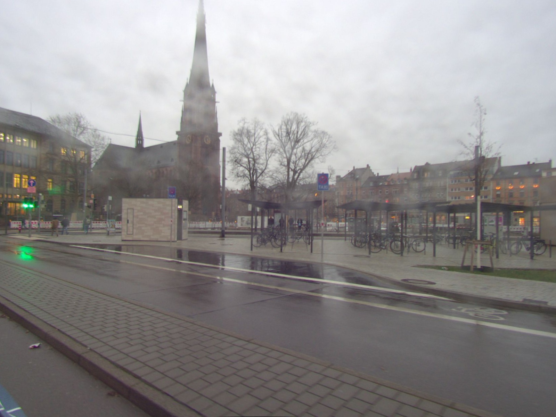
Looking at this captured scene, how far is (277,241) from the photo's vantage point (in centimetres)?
1938

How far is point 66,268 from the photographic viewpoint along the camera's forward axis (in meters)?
9.98

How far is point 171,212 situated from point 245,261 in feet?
37.3

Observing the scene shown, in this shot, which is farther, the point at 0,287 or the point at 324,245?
the point at 324,245

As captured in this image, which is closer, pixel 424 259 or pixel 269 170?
pixel 424 259

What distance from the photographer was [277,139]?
66561mm

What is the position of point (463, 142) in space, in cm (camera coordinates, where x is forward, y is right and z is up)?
(1304, 676, 233)

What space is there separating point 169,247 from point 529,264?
1671 centimetres

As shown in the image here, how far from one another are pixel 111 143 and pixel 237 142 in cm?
2452

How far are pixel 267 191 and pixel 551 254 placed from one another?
4748 cm

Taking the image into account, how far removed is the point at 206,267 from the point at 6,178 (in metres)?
77.9

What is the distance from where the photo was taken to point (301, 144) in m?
63.3

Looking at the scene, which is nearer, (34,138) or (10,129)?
(10,129)

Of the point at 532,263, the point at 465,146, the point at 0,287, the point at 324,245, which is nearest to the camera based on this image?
the point at 0,287

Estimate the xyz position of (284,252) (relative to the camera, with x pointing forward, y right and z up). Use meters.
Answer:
(17.29, 0.30, -2.13)

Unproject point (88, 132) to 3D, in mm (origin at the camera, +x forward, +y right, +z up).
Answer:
(62736, -35322, 13714)

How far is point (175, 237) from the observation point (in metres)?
22.5

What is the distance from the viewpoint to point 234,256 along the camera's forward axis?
14.4m

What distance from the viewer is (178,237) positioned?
23.6 meters

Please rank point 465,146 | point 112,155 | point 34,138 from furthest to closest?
point 34,138 → point 112,155 → point 465,146

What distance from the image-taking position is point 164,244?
22.3m

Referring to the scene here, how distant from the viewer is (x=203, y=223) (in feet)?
201

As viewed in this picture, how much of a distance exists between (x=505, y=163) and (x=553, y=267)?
5217mm
